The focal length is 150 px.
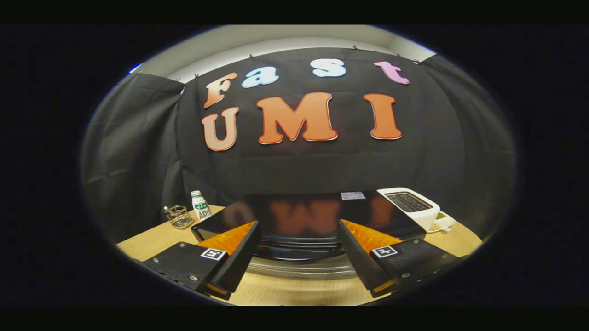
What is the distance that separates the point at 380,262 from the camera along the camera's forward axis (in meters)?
0.061

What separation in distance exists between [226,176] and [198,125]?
52.4 cm

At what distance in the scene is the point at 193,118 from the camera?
0.885 m

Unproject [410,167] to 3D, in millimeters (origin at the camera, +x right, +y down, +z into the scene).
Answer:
(665, -28, 715)

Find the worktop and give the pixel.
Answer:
(152, 238)

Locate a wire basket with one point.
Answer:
(178, 217)

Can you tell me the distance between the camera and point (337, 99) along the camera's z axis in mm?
715

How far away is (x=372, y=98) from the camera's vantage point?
673mm

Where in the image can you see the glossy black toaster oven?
(299, 220)

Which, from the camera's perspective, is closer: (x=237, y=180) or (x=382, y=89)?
(x=382, y=89)

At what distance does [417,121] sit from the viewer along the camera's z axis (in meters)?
0.651

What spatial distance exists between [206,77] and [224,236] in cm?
137.8

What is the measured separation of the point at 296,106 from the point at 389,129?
1.792 feet

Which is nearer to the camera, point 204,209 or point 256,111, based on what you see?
point 204,209

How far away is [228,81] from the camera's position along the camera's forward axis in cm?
79.7

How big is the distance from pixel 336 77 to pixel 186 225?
3.750ft

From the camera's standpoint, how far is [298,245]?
0.170 meters

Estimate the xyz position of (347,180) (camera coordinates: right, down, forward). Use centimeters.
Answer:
(26.9, 5.5, 79.6)

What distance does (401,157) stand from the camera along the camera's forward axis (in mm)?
717

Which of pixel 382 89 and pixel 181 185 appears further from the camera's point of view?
pixel 181 185
